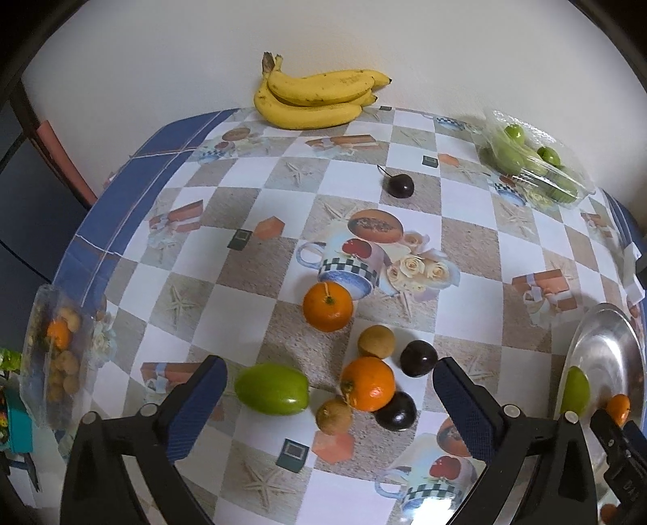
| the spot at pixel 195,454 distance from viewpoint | 5.9 inches |
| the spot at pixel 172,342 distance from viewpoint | 7.7 inches |
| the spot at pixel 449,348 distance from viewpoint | 6.9 inches |
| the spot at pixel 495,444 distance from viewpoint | 2.1 inches |
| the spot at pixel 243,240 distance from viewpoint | 9.3 inches |
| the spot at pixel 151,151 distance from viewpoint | 14.9 inches |
